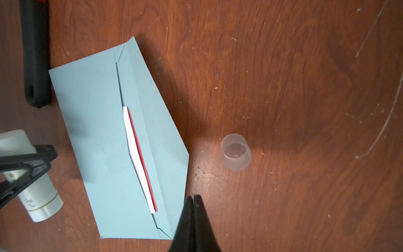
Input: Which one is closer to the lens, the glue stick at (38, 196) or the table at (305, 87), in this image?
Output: table
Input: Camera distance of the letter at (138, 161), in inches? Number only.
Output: 6.6
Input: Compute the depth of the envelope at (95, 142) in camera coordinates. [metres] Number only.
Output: 0.177
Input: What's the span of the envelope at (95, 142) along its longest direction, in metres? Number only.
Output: 0.223
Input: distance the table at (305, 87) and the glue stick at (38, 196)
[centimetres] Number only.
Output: 27.7
